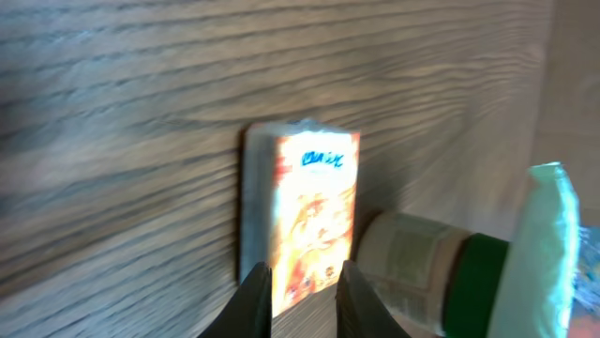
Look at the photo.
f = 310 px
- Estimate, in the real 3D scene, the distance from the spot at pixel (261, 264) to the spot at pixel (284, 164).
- 3.7 centimetres
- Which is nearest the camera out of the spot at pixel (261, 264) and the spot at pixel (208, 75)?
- The spot at pixel (261, 264)
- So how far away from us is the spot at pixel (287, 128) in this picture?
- 12.1 centimetres
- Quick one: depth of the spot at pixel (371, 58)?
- 18.5 centimetres
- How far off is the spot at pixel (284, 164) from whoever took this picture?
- 11.0 centimetres
